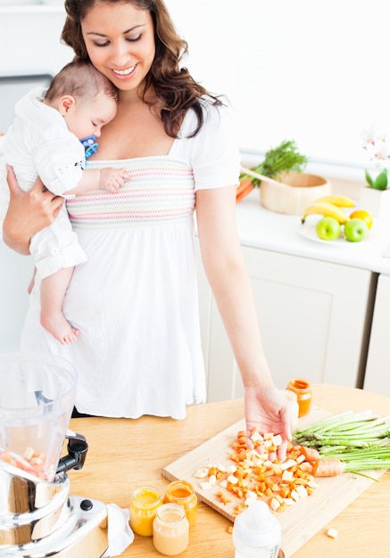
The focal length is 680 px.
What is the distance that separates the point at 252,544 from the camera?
0.99m

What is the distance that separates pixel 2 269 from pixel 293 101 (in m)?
1.47

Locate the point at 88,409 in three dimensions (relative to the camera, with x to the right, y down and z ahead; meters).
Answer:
(-0.25, 0.31, 1.60)

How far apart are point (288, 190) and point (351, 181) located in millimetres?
377

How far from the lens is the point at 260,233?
2.55 metres

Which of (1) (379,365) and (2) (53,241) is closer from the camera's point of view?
(2) (53,241)

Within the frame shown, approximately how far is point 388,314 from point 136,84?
1.28 meters

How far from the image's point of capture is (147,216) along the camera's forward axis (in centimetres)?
151

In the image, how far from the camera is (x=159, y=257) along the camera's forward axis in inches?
60.8

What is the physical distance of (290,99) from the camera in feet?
9.95

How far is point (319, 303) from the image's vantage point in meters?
2.44

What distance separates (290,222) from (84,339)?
1332 millimetres

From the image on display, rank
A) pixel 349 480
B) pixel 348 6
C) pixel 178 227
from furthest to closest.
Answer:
pixel 348 6
pixel 178 227
pixel 349 480

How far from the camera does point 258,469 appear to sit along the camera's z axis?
128 cm

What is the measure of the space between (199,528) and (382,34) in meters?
2.25

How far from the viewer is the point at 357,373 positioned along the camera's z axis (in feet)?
8.01

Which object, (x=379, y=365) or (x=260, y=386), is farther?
(x=379, y=365)

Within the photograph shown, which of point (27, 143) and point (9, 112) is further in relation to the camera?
point (9, 112)

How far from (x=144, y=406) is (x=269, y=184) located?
59.0 inches

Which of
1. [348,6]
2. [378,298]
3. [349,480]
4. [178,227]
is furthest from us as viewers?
[348,6]

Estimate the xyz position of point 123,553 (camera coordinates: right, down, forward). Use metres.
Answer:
(-0.12, 0.45, 1.12)

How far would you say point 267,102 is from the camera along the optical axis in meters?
3.10

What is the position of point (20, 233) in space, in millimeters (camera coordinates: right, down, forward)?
(-403, -106, 1562)
